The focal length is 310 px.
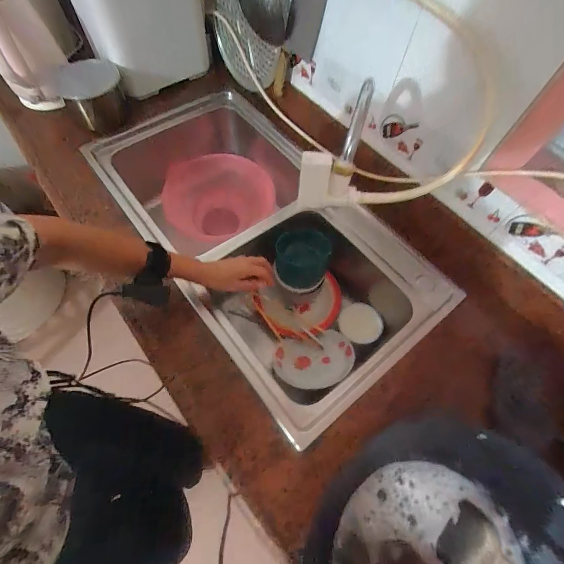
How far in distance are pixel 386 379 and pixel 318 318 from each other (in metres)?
0.276

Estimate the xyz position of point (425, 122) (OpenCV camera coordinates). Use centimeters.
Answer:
(26.2, -29.2, 57.0)

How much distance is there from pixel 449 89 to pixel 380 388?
0.508 metres

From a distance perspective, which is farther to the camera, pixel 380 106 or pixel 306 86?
pixel 306 86

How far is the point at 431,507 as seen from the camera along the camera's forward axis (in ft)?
1.426

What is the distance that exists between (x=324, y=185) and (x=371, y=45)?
38.5 centimetres

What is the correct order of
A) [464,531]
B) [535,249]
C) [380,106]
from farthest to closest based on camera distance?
[380,106] > [535,249] > [464,531]

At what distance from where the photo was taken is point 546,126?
1.479ft

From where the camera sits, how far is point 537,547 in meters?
0.408

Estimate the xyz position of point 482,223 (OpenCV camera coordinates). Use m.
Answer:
(0.374, -0.109, 0.579)

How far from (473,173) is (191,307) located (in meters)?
0.543

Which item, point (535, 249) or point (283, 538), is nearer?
point (283, 538)

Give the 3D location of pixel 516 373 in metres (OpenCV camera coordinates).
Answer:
(0.401, 0.156, 0.532)

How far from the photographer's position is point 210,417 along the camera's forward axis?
1.623 feet

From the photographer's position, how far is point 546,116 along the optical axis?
44.0cm

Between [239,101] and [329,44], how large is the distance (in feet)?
0.941

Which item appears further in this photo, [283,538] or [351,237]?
[351,237]

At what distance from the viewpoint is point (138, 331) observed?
54.1 cm

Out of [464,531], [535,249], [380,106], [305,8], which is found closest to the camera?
[464,531]

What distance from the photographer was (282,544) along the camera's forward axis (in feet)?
1.372

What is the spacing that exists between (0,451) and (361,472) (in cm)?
42.2

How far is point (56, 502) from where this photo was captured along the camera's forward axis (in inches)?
12.11

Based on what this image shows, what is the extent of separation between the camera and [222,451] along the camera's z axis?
46.4 cm
